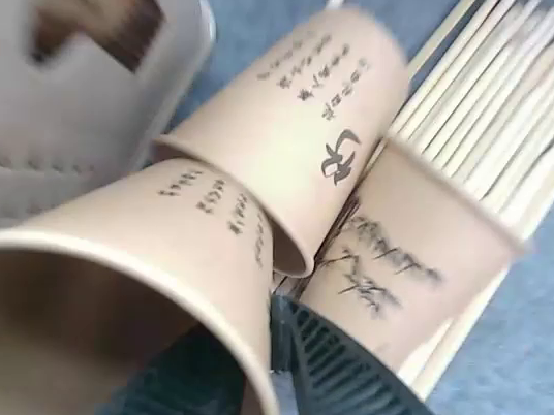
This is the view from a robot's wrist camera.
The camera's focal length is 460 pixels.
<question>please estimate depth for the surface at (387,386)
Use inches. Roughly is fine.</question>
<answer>Somewhere near 4 in.</answer>
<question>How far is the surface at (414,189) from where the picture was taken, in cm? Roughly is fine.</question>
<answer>18 cm or so.</answer>
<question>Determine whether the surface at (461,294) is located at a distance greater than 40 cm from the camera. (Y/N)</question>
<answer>N</answer>
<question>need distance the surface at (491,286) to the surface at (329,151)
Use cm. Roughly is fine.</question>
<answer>Best guess: 13 cm.</answer>
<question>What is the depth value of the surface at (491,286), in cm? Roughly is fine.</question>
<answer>Looks like 24 cm.</answer>
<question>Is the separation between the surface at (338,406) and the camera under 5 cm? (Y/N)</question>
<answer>N</answer>
